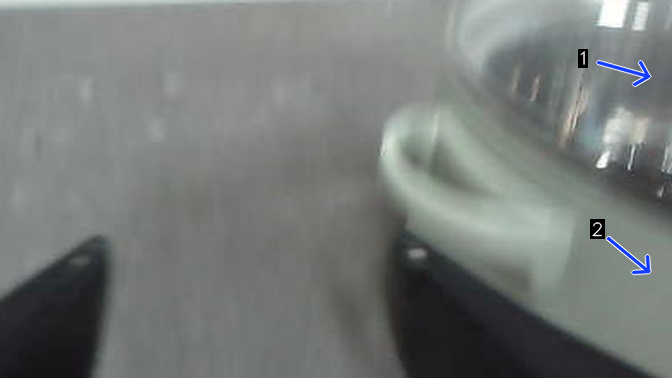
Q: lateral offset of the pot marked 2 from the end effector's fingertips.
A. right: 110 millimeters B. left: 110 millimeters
A.
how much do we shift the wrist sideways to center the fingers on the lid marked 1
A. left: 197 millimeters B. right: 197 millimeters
B.
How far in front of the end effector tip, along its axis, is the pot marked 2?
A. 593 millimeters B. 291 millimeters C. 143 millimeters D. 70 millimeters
D.
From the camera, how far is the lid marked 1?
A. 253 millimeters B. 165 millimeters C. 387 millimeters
C.
